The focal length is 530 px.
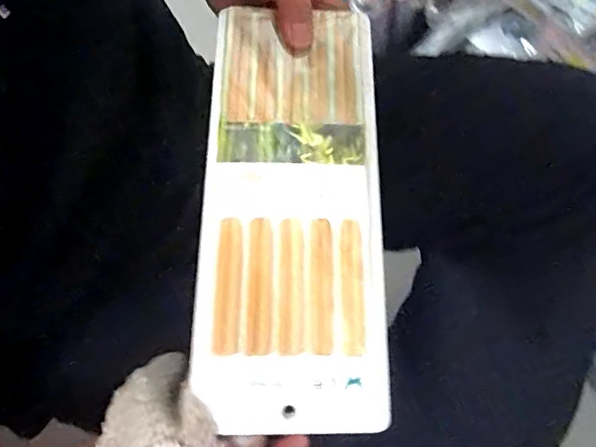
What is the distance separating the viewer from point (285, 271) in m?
0.31

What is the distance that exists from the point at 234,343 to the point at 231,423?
4.3 centimetres

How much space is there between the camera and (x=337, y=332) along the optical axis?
0.974ft

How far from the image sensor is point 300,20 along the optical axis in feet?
1.19

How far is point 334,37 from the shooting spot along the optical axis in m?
0.37

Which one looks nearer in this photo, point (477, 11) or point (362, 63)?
point (362, 63)

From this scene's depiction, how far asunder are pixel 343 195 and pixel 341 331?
8.2cm

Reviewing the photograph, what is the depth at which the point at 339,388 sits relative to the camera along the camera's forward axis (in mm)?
301

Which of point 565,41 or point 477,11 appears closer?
point 565,41

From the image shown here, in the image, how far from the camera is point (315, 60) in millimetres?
365

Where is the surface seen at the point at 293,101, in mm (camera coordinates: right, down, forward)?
(-3, -80, 350)

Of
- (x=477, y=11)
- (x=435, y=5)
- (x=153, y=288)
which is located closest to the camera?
(x=153, y=288)

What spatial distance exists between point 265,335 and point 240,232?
61 mm

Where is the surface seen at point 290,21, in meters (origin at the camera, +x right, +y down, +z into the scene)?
(-0.005, -0.138, 0.363)

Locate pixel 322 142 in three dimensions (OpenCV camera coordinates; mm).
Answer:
(15, -51, 334)

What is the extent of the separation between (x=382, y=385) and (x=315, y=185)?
0.12 metres

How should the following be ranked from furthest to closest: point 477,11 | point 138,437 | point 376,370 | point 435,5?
point 435,5
point 477,11
point 376,370
point 138,437

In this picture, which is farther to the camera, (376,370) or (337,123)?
(337,123)

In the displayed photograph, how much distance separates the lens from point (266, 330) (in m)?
0.30

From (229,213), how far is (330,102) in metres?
0.10

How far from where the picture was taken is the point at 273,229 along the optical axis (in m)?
0.31

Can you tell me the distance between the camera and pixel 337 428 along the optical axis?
0.30m
